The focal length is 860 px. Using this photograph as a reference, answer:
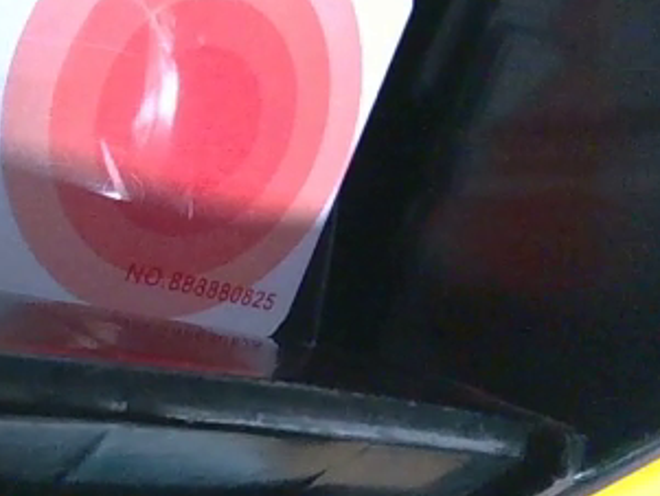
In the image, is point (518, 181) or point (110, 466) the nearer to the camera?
point (110, 466)

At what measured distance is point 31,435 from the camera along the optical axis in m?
0.06

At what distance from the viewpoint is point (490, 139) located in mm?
137

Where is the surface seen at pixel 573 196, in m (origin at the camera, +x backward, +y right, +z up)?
(-0.124, 0.032, 0.007)

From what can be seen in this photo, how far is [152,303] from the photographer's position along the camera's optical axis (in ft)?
0.37

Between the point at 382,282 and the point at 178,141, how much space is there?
0.166ft

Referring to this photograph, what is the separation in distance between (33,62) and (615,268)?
7.6cm

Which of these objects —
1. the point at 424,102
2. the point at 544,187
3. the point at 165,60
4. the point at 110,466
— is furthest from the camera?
the point at 424,102

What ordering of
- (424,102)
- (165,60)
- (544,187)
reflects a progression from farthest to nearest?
(424,102) → (544,187) → (165,60)

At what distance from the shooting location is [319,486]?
0.306ft

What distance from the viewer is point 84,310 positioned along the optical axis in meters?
0.10

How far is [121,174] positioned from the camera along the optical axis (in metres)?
0.10

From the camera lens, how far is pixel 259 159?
0.12 m

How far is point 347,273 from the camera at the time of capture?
0.15 metres

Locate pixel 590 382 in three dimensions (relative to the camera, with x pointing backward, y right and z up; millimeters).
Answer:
(-115, 33, -17)

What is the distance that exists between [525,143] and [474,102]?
0.01 metres

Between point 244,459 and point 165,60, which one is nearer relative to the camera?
point 244,459

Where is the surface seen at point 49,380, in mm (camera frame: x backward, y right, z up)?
(-64, -22, -10)

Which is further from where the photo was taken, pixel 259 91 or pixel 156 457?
pixel 259 91

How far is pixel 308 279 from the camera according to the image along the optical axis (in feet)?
0.47

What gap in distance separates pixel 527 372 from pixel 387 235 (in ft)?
0.12

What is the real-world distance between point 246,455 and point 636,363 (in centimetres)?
5.5

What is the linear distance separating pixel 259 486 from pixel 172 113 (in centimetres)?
4.7
